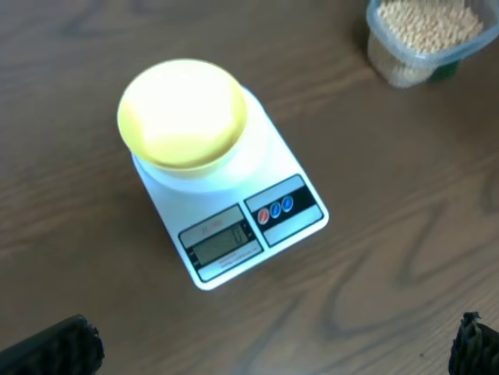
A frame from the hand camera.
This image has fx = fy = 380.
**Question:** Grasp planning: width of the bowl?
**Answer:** 113 mm

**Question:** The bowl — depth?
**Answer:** It's roughly 390 mm from the lens.

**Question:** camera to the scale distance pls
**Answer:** Close to 380 mm.

